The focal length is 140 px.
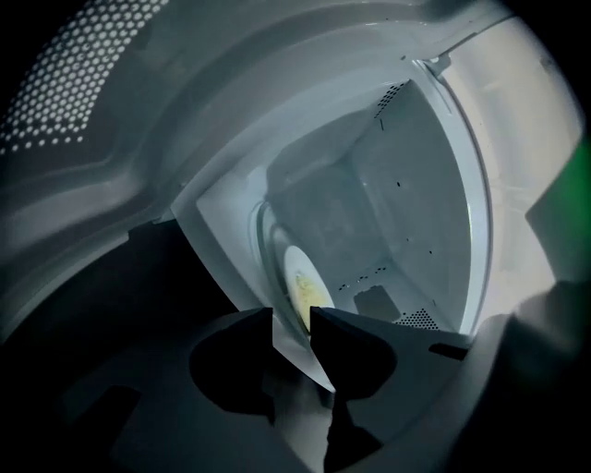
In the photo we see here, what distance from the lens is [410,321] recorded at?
0.571ft

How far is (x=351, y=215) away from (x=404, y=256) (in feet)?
0.502

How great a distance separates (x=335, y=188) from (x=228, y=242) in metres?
0.285

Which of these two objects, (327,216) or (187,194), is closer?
(187,194)

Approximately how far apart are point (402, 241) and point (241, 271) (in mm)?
301

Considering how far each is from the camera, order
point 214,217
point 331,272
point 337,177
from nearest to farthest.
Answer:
1. point 214,217
2. point 337,177
3. point 331,272

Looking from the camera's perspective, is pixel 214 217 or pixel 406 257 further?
pixel 406 257

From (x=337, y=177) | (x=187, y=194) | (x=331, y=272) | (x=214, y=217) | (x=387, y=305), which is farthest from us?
(x=331, y=272)

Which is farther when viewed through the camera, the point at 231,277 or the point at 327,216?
the point at 327,216

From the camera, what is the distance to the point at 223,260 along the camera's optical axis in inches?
4.11

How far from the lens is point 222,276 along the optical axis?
0.354 ft

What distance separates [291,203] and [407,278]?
0.315 m

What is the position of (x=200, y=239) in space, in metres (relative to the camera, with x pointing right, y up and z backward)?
(-0.075, 0.001, -0.101)

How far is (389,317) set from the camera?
0.684ft

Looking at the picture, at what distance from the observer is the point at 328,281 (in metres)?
0.372

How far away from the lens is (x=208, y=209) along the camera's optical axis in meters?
0.113

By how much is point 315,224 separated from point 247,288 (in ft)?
0.845

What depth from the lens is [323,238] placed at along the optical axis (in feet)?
1.138

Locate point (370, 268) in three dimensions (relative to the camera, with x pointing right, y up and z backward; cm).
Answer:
(20.5, -7.5, -34.8)

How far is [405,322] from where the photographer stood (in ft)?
0.585

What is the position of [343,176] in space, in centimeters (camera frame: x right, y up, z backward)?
(11.7, 15.2, -30.6)

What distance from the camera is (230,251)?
0.348ft

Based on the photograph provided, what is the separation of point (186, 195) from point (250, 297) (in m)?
0.102
